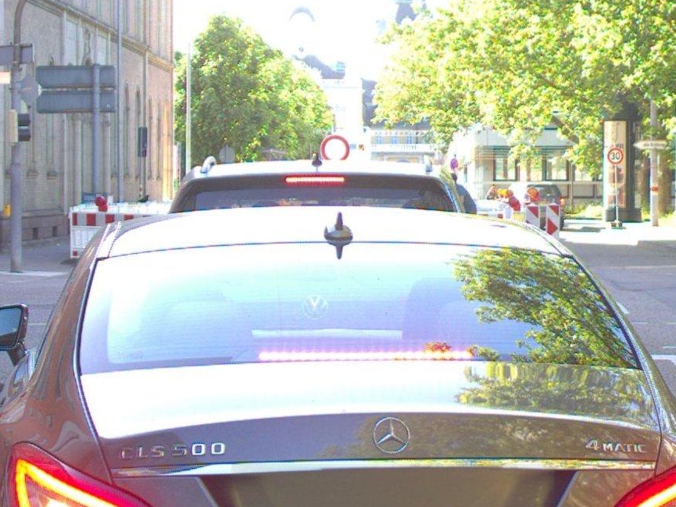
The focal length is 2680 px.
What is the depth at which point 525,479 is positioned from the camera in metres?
5.72

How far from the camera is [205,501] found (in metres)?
5.68

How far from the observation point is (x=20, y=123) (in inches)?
2244

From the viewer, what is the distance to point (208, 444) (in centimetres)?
568

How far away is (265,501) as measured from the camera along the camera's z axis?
5.71 metres

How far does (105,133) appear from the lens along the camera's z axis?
6999cm

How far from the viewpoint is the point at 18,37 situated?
187 feet

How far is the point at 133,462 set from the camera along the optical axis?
5.77 metres

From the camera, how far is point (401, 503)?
5665 mm
